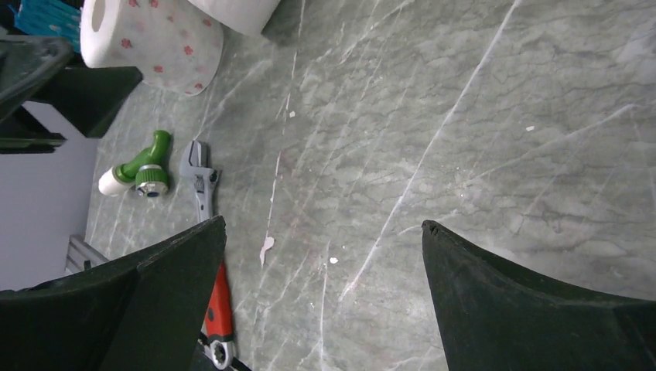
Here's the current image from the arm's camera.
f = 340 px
Query: Is the arm lined up on the plain white roll at (247, 22), give or take 0.034 m?
A. Yes
B. No
Result: B
Query: does the gripper need to shift right to line up with the wrench at (201, 175)
A. No
B. Yes
Result: A
Query: how far sideways is the orange handle from the tool tip
A. right by 0.11 m
B. left by 0.11 m
Result: B
